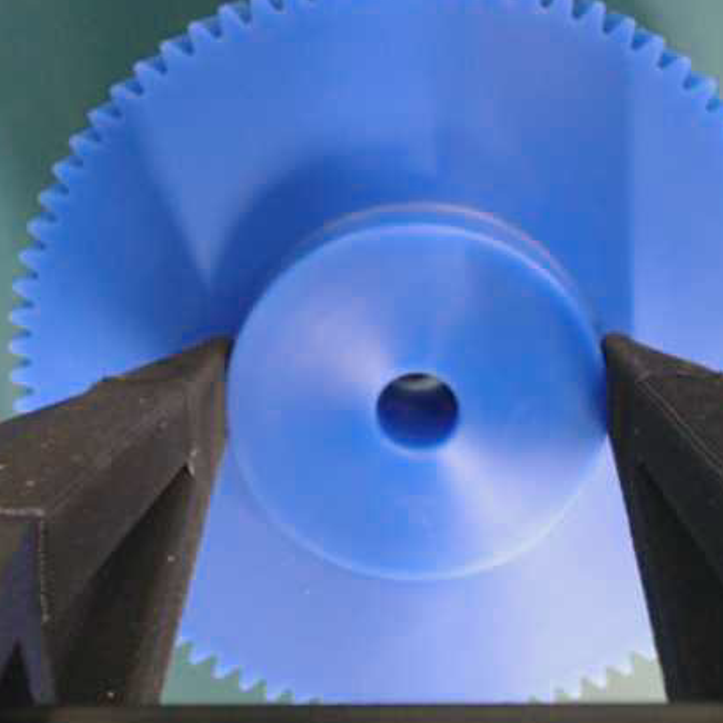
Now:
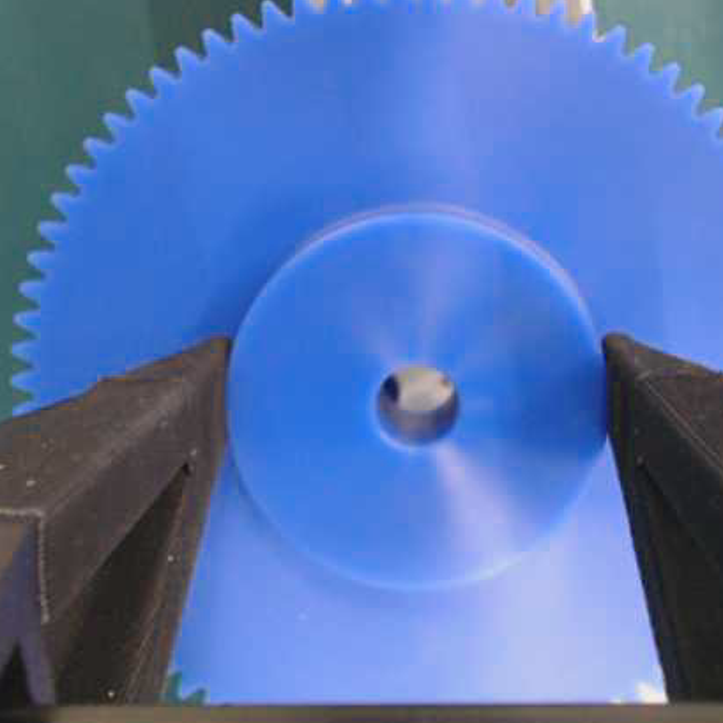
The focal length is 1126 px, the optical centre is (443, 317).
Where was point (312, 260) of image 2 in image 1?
moved
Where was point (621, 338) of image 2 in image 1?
moved
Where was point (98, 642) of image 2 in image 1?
on the gripper
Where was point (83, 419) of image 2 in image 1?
on the gripper
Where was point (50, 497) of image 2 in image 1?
on the gripper
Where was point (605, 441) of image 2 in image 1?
moved
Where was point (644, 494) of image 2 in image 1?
on the gripper
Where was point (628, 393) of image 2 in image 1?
on the gripper
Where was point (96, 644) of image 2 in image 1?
on the gripper
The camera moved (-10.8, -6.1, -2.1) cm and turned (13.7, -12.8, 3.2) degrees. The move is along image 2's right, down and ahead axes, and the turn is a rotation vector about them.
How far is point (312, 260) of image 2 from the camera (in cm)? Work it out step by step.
Same point in image 1: it moved, so can't triangulate
Depth ≈ 15.0 cm
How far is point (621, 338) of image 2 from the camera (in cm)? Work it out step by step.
Same point in image 1: it moved, so can't triangulate
Depth ≈ 16.1 cm
